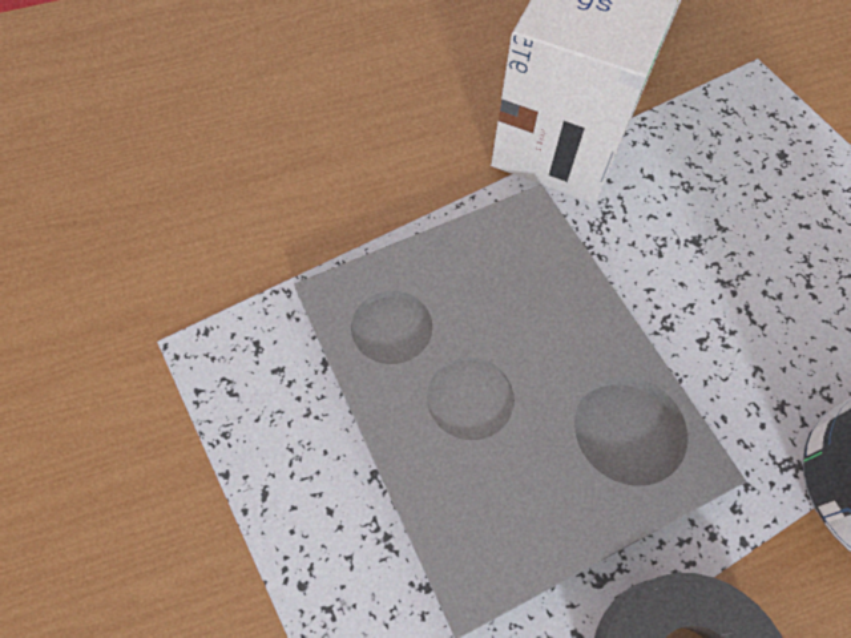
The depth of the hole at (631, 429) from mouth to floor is 1.0 cm.
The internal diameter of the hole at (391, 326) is 3.6 cm.
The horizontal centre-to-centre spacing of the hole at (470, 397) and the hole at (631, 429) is 6.8 cm.
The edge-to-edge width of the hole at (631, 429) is 4.7 cm.
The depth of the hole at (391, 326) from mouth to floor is 0.6 cm.
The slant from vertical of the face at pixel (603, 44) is 90 degrees.
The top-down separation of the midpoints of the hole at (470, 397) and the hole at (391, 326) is 4.8 cm.
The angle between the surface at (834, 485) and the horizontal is 90 degrees.
